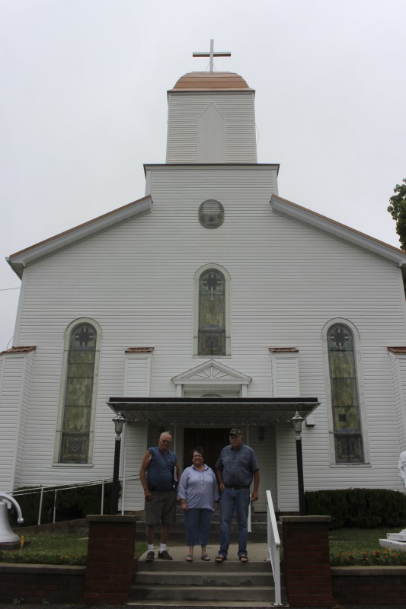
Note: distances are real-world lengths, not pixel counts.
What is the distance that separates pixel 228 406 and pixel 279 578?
5.50 m

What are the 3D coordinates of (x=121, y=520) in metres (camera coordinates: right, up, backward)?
(-1.13, -2.99, -8.00)

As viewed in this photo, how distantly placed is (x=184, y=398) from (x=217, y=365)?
11.9ft

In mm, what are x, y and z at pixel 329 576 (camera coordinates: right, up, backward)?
(1664, -3584, -7605)

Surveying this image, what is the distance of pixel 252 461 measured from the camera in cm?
868

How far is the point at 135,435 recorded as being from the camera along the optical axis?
1516 centimetres

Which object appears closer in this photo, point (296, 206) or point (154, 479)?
point (154, 479)

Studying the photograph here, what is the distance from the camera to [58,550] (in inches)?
386

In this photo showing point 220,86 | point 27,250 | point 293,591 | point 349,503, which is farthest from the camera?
point 220,86

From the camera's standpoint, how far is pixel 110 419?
15523mm

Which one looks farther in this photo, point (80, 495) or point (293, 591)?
point (80, 495)

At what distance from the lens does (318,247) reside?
17.1 m

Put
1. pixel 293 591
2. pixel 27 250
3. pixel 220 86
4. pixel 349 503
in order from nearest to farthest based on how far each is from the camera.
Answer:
pixel 293 591 → pixel 349 503 → pixel 27 250 → pixel 220 86

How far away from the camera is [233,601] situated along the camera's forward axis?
24.8ft

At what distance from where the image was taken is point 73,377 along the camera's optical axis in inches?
630

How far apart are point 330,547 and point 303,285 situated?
7961mm

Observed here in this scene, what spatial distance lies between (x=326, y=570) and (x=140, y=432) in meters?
8.21

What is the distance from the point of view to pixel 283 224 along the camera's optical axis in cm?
1745

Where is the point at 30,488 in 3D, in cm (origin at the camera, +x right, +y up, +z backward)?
(-438, -466, -1465)

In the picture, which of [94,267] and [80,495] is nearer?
[80,495]

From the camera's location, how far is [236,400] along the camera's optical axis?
12211 mm

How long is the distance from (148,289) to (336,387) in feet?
19.4

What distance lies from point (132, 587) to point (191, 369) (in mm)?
8047
